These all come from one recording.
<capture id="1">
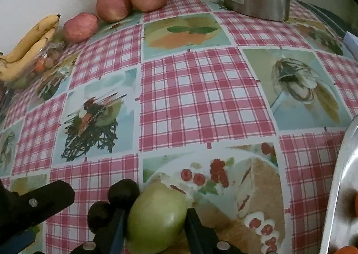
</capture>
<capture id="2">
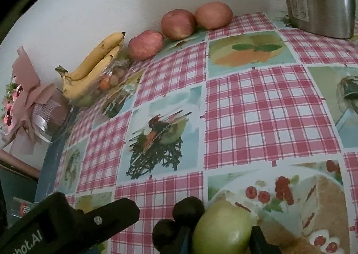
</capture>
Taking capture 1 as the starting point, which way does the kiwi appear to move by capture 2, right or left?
right
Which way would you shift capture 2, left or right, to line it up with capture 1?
left
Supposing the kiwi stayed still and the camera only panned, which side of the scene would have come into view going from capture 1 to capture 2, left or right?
left
